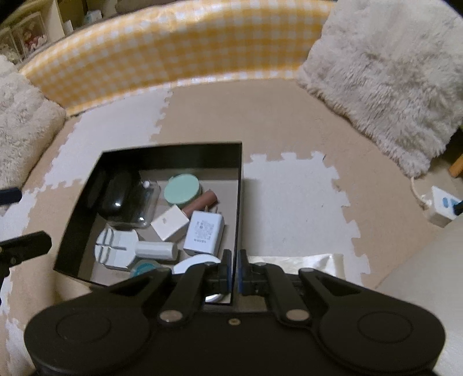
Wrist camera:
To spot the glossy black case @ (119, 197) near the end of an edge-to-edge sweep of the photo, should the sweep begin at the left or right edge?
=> right
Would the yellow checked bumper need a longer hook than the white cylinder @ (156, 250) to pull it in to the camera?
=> yes
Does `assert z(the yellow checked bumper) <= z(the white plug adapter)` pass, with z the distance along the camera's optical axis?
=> no
